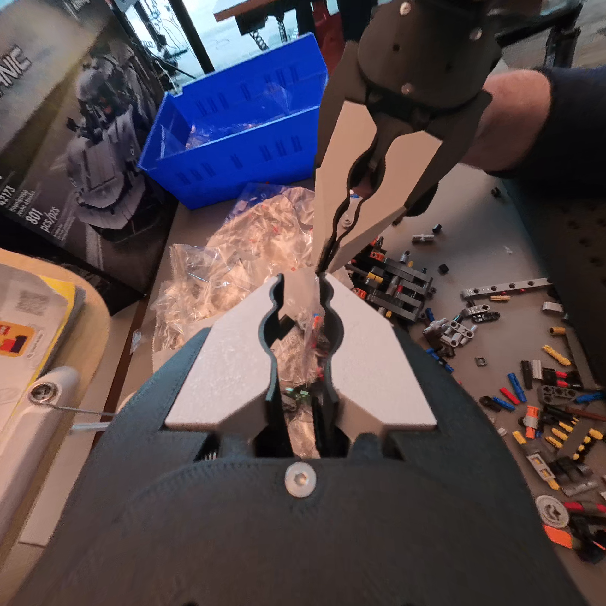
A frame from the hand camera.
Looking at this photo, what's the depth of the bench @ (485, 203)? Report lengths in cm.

It's about 31.0 centimeters away.

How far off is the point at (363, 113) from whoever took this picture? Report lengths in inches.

Roughly 5.9 inches.

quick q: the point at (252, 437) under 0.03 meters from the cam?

no

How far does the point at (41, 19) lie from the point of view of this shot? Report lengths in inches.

Somewhere near 11.5 inches.

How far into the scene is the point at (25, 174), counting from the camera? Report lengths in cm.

That's 26.8 centimeters.

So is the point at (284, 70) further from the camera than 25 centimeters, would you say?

yes

